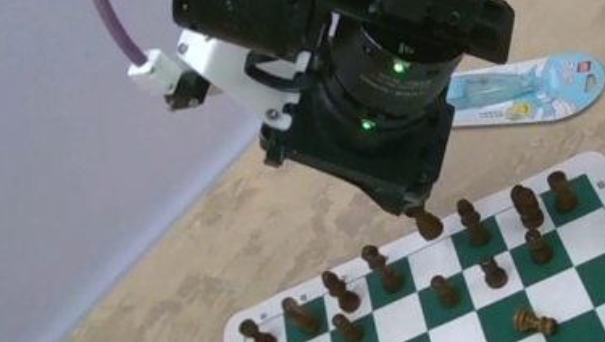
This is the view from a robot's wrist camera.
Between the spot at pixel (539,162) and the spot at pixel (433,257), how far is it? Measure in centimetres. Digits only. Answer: 11.3
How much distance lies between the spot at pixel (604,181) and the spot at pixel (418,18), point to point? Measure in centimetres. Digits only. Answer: 29.1
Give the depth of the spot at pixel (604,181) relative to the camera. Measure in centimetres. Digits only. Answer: 47.9
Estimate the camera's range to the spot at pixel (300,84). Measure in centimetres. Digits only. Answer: 37.6
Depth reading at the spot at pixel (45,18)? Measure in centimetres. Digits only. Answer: 64.4
